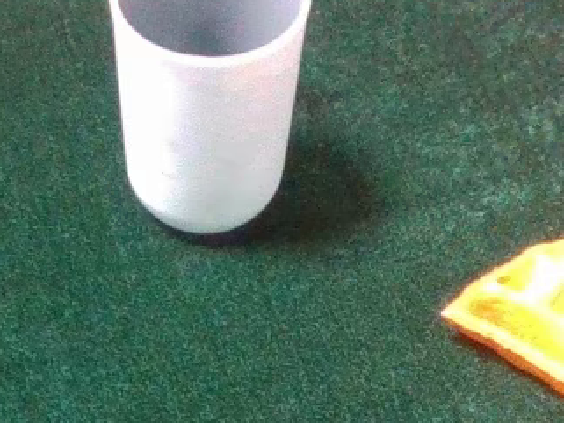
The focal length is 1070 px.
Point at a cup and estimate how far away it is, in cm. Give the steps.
Pixel: (211, 88)
Edge pixels: (118, 91), (296, 91)
Size in pixels = 296 - 118 = 178 px
True size ~ 6.8 cm
Depth = focal length * true size / size in pixels = 1070 * 6.8 / 178 = 40.9 cm
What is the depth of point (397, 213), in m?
0.47
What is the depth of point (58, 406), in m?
0.42
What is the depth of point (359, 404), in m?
0.42
